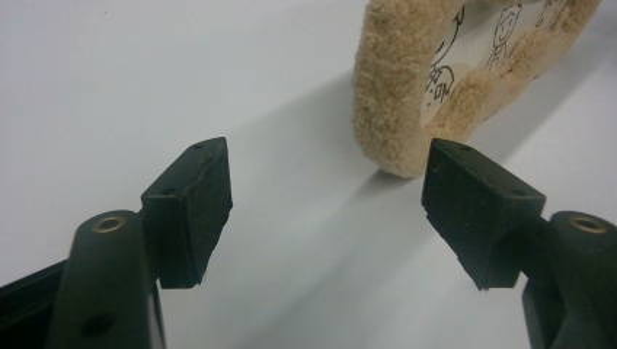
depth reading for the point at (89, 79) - 23 cm
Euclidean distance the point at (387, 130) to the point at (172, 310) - 13 cm
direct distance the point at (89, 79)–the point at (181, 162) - 20 cm
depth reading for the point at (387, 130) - 14 cm
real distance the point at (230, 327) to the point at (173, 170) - 10 cm
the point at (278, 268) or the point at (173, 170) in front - The point at (173, 170)
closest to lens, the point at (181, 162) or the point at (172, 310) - The point at (181, 162)
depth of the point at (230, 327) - 15 cm
